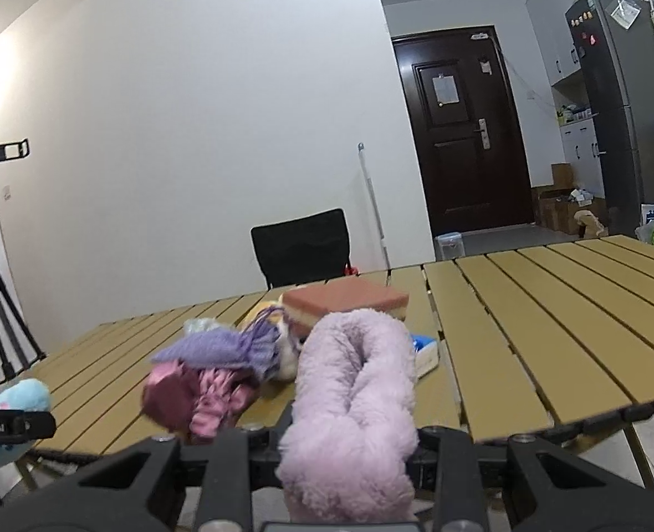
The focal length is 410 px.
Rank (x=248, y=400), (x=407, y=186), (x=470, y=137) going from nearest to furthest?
(x=248, y=400)
(x=407, y=186)
(x=470, y=137)

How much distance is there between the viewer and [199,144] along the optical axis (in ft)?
6.55

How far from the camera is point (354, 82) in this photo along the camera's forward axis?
1820mm

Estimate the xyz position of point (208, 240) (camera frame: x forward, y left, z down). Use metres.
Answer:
(2.088, 0.615, -0.141)

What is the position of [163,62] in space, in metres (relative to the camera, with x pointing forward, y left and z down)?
(1.933, 0.893, -1.132)

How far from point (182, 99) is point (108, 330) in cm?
155.1

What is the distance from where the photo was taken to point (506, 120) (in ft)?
12.39

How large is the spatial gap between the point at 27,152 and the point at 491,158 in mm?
3966

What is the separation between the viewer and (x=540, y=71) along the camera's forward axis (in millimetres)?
3582

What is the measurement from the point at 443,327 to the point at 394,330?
12.00 inches

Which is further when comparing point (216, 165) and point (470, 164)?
point (470, 164)

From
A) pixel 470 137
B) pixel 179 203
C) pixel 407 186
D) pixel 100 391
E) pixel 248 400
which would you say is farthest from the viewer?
pixel 470 137

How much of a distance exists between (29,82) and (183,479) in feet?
10.38

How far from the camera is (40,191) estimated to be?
87.80 inches

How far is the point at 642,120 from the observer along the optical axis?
1957mm

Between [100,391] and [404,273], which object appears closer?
[100,391]

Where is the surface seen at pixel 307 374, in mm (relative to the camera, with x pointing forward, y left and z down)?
(124, 6, 33)

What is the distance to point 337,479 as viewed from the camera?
0.279 ft

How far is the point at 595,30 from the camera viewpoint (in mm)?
1995

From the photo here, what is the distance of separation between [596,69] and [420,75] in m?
1.97

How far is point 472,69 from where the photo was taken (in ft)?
12.28

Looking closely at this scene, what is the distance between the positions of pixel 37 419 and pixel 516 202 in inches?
171.23

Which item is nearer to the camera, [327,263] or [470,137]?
[327,263]
